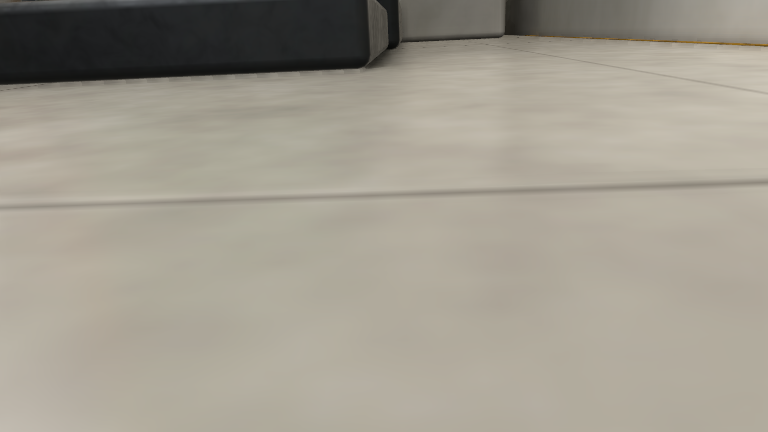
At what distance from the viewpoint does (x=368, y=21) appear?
1.22 m

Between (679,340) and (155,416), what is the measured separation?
0.13 meters

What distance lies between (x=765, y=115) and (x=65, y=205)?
500 millimetres

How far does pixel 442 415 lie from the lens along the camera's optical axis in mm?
117

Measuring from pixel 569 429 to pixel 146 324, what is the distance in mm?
118

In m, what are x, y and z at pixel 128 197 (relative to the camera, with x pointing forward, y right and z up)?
(0.295, -0.137, 0.010)

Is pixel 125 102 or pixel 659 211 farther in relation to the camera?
pixel 125 102

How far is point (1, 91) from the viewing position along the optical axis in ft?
3.62

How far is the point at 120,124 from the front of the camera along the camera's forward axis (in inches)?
22.27

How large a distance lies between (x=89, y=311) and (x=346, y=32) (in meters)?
1.12

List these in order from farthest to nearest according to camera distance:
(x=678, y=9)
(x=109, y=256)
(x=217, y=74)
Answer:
(x=678, y=9) → (x=217, y=74) → (x=109, y=256)

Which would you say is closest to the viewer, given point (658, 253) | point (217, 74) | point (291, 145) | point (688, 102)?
point (658, 253)

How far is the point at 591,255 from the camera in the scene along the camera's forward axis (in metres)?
0.19

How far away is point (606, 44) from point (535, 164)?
181.0 centimetres

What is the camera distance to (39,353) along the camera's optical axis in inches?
5.83

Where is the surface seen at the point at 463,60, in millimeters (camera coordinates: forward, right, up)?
(1381, 199, 390)

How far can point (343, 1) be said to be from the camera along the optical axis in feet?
3.89

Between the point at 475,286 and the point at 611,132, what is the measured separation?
11.01 inches

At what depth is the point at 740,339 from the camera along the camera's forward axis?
13.9 cm

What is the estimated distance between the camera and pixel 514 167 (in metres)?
0.32

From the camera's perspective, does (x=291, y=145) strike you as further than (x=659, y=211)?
Yes

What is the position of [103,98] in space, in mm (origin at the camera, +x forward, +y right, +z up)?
(852, -434, 182)

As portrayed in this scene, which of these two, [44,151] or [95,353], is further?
[44,151]
